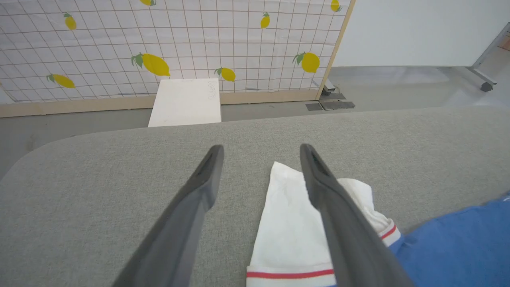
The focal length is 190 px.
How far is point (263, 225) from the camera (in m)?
0.207
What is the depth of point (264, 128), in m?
0.317
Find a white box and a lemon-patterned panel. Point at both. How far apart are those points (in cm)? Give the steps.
White box: at (185, 102), depth ≈ 67.7 cm
Lemon-patterned panel: at (179, 40), depth ≈ 64.4 cm
Gap in the image plane ≈ 20.3 cm
Depth gap = 67.7 − 64.4 = 3.3 cm
Distance = √(gap in the image plane² + depth gap²) = √(20.3² + 3.3²) = 20.6 cm
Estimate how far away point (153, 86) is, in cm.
75.9
